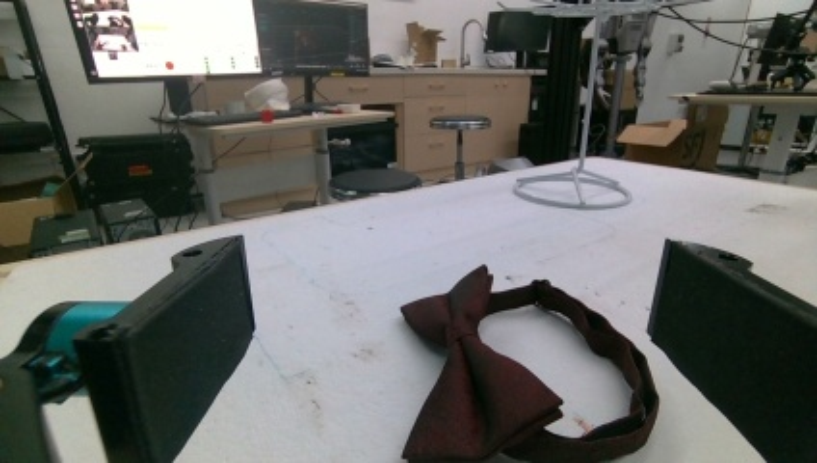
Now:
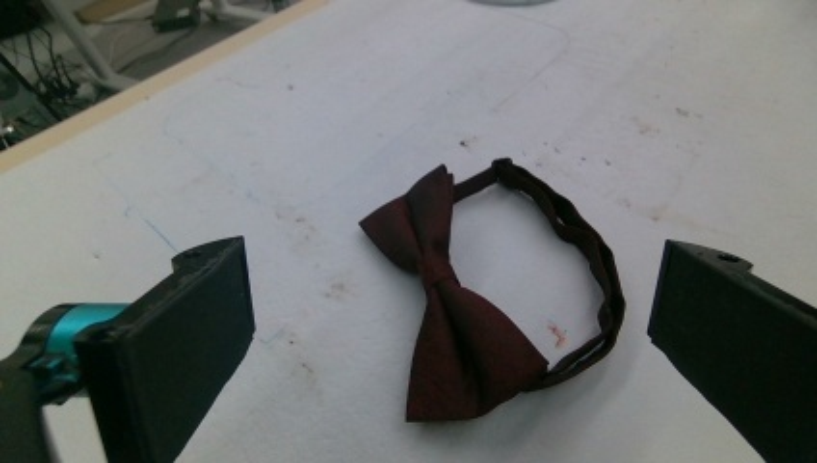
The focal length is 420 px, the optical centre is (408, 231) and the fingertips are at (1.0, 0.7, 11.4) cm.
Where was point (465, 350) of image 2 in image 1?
[478, 392]
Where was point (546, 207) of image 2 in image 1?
[580, 321]
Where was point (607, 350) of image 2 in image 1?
[639, 436]
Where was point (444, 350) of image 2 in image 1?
[456, 390]
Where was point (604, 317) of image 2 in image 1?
[634, 404]
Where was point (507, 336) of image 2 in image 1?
[522, 378]
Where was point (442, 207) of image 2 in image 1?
[478, 291]
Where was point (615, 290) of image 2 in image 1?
[647, 385]
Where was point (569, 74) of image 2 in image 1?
[613, 249]
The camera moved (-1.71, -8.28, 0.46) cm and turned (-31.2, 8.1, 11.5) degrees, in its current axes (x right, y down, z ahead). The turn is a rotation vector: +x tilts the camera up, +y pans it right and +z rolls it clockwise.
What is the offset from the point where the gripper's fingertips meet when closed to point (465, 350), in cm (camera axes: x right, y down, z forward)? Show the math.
Same point in image 1: (478, 392)
Lens distortion: small
With the camera's turn undone = (478, 392) rotated by (31.2, -8.1, -11.5) degrees = (421, 146)
Parallax in y = 146 − 350 = -204 px
Pixels from centre = 146 − 231 = -85 px
Depth = (focal length × move down − pixels from centre × move ahead) / parallax = (420 × (-8.28) − (-85) × 0.46) / (-204) = (-3477.6 − (-39.1)) / (-204) = -3438.5 / (-204) = 16.9 cm
Right of the camera = (x − centre x) × depth / focal length = (465 − 408) × 16.9 / 420 = 2.3 cm
Down from the camera = (y − centre y) × depth / focal length = (350 − 231) × 16.9 / 420 = 4.8 cm
From the fingertips = (right, down, depth) − fingertips = (2.3, 4.8, 16.9) − (1.0, 0.7, 11.4) = (1.3, 4.1, 5.5) cm
Between the fingers? no
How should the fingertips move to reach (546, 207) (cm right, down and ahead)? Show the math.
Same point in image 1: (580, 321)
Lens distortion: small
With the camera's turn undone = (580, 321) rotated by (31.2, -8.1, -11.5) degrees = (511, 56)
Parallax in y = 56 − 207 = -151 px
Pixels from centre = 56 − 231 = -175 px
Depth = (focal length × move down − pixels from centre × move ahead) / parallax = (420 × (-8.28) − (-175) × 0.46) / (-151) = (-3477.6 − (-80.5)) / (-151) = -3397.1 / (-151) = 22.5 cm
Right of the camera = (x − centre x) × depth / focal length = (546 − 408) × 22.5 / 420 = 7.4 cm
Down from the camera = (y − centre y) × depth / focal length = (207 − 231) × 22.5 / 420 = -1.3 cm
From the fingertips = (right, down, depth) − fingertips = (7.4, -1.3, 22.5) − (1.0, 0.7, 11.4) = (6.4, -2.0, 11.1) cm
Between the fingers? no
